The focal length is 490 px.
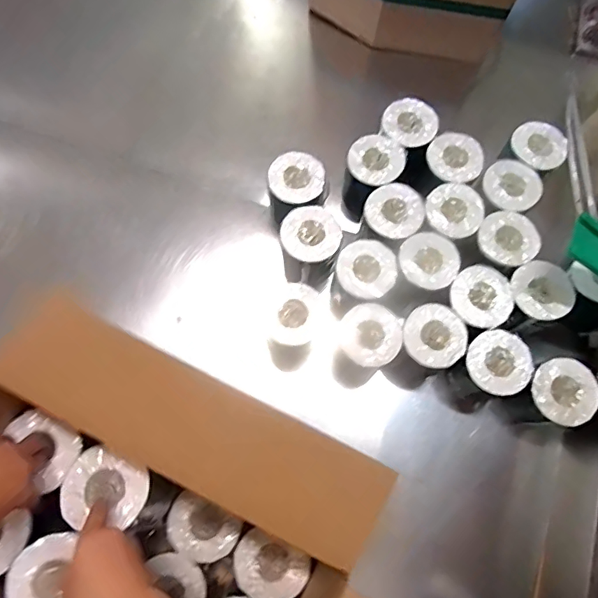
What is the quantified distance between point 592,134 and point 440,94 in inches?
12.59

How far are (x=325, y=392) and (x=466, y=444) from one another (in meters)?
0.239

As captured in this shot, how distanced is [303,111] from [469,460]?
758 millimetres

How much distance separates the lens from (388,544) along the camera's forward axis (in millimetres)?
738

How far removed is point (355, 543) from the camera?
1.387ft

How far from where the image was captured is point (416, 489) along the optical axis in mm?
751

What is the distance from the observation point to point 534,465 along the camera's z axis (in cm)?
78.5

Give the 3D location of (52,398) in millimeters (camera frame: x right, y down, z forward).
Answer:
(-318, 128, 634)

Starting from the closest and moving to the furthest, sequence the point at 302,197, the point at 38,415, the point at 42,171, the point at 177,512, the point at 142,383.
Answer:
1. the point at 38,415
2. the point at 177,512
3. the point at 142,383
4. the point at 302,197
5. the point at 42,171

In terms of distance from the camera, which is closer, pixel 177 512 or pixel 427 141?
pixel 177 512

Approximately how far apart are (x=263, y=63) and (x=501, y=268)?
0.664 m

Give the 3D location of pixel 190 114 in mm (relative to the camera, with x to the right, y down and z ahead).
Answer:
(-229, -388, 1039)

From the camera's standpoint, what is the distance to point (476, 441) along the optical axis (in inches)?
30.48

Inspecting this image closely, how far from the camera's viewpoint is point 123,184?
900mm

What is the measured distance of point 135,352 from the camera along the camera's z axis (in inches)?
26.94

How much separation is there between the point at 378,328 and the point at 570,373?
280mm

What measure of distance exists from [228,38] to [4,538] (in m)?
0.983

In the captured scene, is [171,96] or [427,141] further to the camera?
[171,96]

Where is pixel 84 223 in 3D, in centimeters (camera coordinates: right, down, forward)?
(-38.0, -13.3, 87.1)

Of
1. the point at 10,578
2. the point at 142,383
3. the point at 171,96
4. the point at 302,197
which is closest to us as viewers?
the point at 10,578

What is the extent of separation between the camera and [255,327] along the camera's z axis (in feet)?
2.790

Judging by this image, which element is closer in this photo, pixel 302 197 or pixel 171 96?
pixel 302 197

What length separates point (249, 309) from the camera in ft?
2.799
